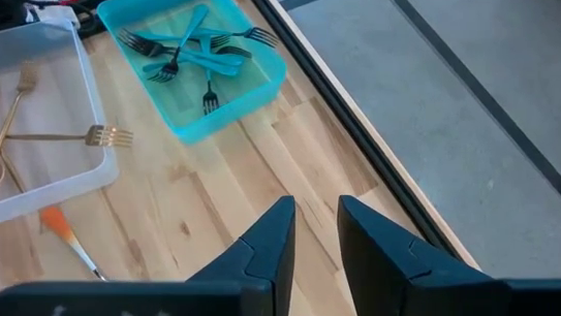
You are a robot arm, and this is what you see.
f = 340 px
(1) How far away from the viewer does the spot at pixel (475, 203) sit? Use metres. Roughly is fine.
Solution: 1.4 m
(2) Estimate the distance from the camera to the spot at pixel (146, 93). Use metres. Roughly is fine.
Solution: 0.5 m
(3) Could you estimate how far the spot at pixel (487, 183) is from the camera? Use metres. Roughly is fine.
Solution: 1.4 m
(4) What distance separates the spot at pixel (185, 176) from the camera? Use metres. Roughly is fine.
Solution: 0.5 m
(5) What's nearer the camera in this picture, the spot at pixel (448, 72) or the spot at pixel (535, 194)?
Solution: the spot at pixel (535, 194)
(6) Please report the distance between the lens and the spot at pixel (146, 218). Use metres. Roughly is fine.
Solution: 0.5 m
(7) What distance is there between the spot at pixel (146, 218) and the spot at pixel (448, 72)? Use metres. Roughly is fine.
Solution: 1.6 m
